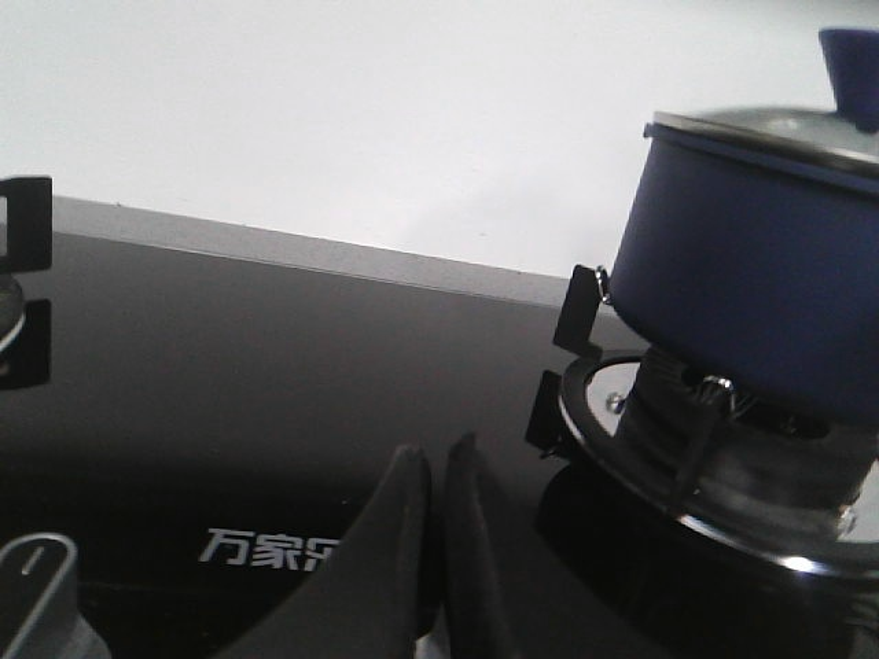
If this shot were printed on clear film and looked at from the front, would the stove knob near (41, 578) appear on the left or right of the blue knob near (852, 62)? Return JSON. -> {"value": "left"}
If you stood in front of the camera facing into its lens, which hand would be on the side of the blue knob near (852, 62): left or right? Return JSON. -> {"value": "left"}
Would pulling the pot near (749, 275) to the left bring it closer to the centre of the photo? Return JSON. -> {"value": "yes"}
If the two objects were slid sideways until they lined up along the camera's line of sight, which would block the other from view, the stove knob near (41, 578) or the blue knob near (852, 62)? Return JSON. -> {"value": "the stove knob"}
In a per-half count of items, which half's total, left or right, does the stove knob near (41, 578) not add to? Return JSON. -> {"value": "right"}
